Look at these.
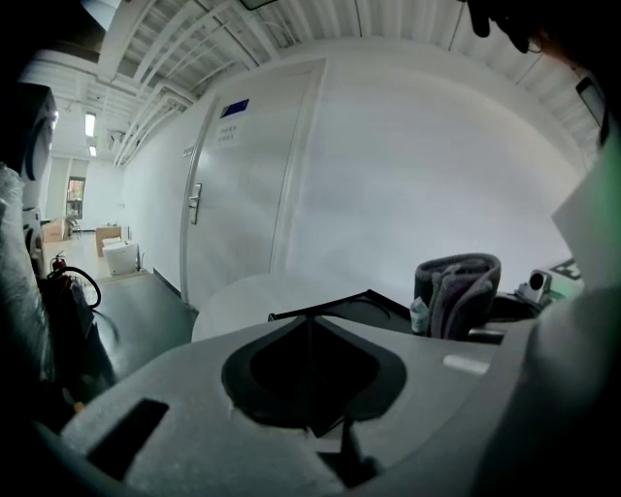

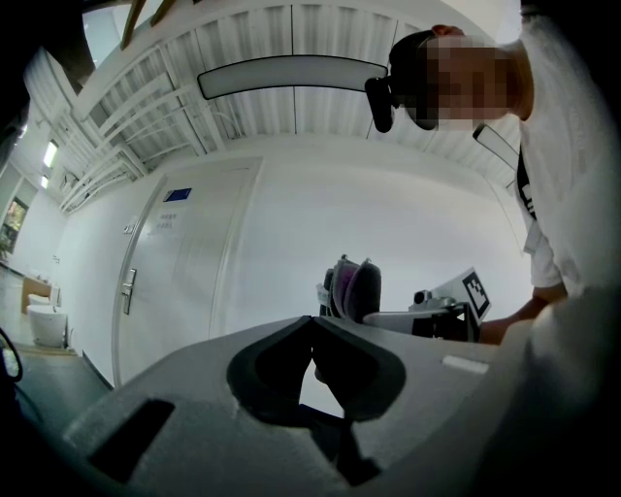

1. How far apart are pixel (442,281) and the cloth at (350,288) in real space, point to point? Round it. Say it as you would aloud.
Ninety-eight centimetres
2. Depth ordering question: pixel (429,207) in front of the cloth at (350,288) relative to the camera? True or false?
False
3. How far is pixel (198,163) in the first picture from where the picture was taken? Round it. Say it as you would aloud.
Ninety-seven centimetres
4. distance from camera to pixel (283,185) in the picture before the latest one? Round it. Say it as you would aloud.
Seventy-four centimetres
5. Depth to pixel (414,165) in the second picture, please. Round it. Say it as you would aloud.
One hundred fifteen centimetres
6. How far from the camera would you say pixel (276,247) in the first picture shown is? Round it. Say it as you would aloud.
Seventy-eight centimetres
